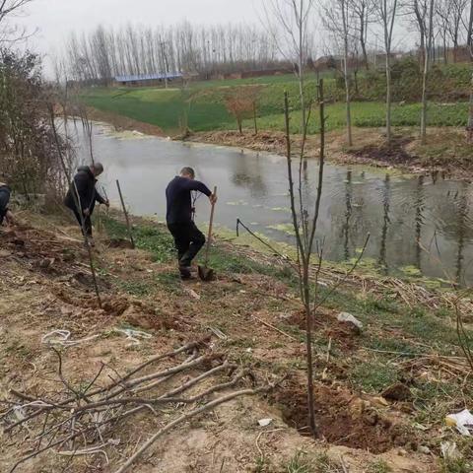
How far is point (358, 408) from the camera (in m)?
3.688
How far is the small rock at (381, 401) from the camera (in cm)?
393.7
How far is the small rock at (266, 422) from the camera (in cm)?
337.7
